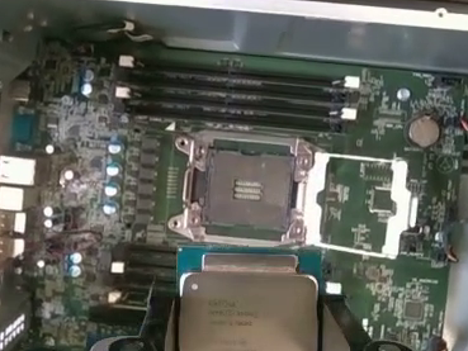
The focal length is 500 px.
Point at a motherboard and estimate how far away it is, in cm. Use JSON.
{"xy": [173, 147], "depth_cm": 34.2}
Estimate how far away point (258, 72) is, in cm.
33.7
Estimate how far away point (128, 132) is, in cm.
34.2
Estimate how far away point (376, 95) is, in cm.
33.8
